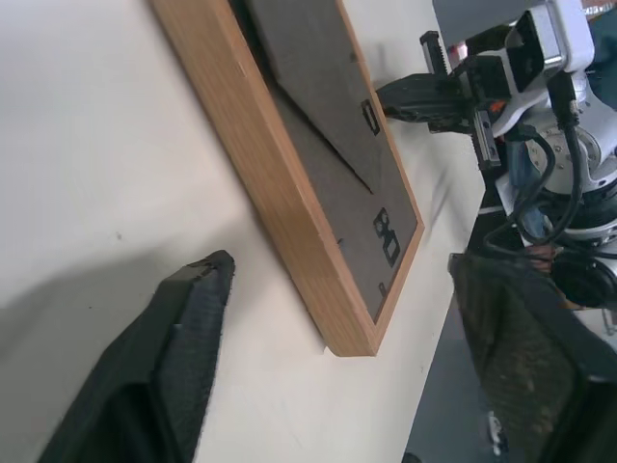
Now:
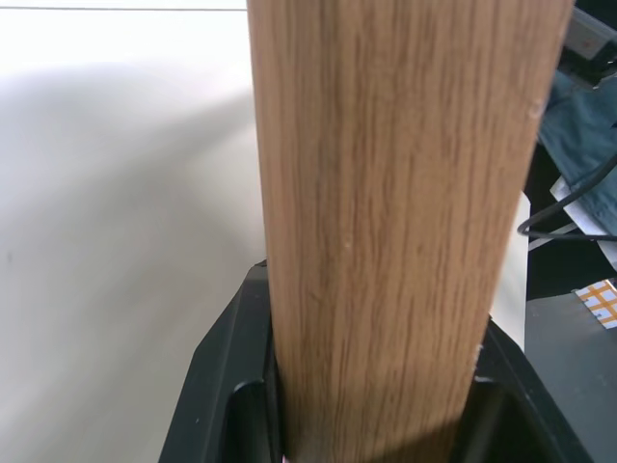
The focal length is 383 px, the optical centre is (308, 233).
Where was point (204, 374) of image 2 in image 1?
on the gripper
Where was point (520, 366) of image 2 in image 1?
on the gripper
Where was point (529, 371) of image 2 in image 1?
on the gripper
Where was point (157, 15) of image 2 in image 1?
out of view
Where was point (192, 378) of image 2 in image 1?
on the gripper
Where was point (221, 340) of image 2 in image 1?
on the gripper
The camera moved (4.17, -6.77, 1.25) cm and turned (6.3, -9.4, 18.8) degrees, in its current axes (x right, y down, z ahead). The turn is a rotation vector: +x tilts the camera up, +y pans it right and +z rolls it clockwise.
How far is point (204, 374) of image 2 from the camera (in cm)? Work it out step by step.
Same point in image 1: it moves with the camera, so can't triangulate
Depth ≈ 5.9 cm
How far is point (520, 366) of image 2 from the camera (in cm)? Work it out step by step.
Same point in image 1: it moves with the camera, so can't triangulate
Depth ≈ 6.3 cm
